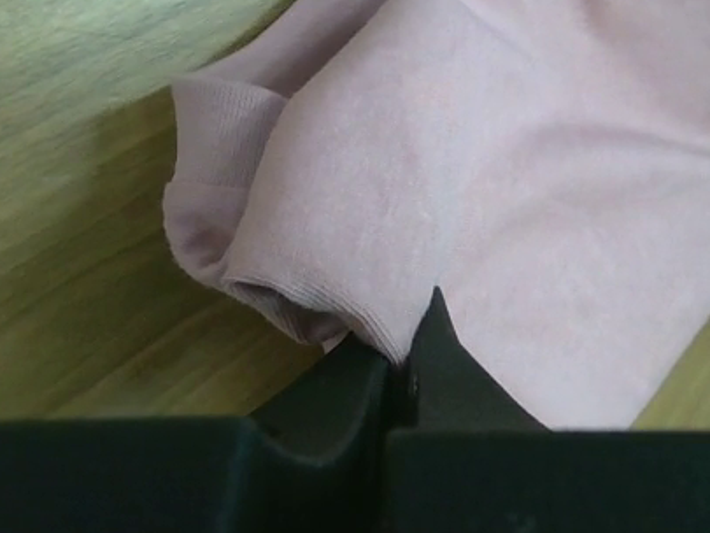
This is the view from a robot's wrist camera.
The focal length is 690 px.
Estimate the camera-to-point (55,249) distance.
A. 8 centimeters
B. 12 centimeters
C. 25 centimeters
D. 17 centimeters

D. 17 centimeters

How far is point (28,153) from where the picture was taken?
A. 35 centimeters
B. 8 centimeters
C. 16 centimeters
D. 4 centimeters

C. 16 centimeters

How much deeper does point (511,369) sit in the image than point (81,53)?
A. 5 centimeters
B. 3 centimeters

A. 5 centimeters

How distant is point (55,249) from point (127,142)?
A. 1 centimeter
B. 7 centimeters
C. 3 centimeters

C. 3 centimeters

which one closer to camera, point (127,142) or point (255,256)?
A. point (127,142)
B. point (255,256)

B. point (255,256)

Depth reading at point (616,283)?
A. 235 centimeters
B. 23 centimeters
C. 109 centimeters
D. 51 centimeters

B. 23 centimeters

